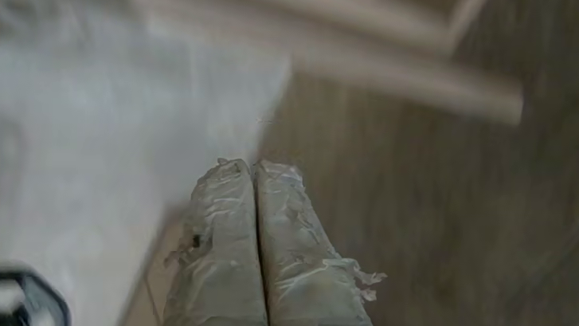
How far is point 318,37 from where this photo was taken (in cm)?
37.7

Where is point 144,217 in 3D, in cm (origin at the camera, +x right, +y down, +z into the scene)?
(-26.9, 9.9, 91.0)

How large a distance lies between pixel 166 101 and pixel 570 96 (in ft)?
1.729

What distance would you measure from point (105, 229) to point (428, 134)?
57.1cm

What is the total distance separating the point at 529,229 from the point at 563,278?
0.054 meters

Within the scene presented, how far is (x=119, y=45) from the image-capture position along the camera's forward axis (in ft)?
2.319

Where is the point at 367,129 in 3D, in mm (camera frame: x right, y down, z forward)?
(102, -44, 730)

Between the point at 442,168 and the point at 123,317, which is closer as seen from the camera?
the point at 442,168

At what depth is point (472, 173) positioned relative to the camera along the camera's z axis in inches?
23.50

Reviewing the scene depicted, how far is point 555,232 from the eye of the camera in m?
0.525

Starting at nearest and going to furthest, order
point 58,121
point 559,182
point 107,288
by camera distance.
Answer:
point 559,182 < point 58,121 < point 107,288

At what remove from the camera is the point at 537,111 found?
0.542 meters

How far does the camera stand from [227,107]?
854mm

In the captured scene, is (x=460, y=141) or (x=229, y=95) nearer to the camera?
(x=460, y=141)

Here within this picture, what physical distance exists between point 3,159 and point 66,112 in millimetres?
123

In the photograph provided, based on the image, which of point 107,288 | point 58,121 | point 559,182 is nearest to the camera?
point 559,182

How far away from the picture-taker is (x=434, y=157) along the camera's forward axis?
0.638 meters

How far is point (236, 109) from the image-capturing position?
34.14 inches

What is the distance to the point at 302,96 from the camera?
858 mm

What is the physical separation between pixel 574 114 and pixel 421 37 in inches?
6.29

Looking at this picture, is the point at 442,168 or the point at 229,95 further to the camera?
the point at 229,95

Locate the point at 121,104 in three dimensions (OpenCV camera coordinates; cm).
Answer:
(-25.8, -9.1, 76.0)

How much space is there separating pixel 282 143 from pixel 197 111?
6.23 inches
